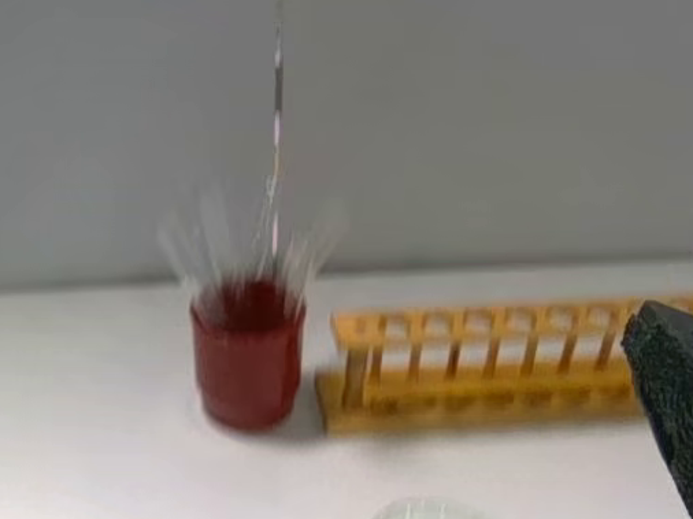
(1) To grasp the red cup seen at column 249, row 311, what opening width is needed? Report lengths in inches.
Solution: About 2.9 inches.
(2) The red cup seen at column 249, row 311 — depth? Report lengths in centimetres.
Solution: About 64.6 centimetres.
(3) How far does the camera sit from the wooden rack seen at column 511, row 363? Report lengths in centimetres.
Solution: About 66.4 centimetres.
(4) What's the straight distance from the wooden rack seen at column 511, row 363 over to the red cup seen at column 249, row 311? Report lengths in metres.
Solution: About 0.202 metres.
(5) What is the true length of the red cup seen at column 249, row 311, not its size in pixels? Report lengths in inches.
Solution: About 4.2 inches.
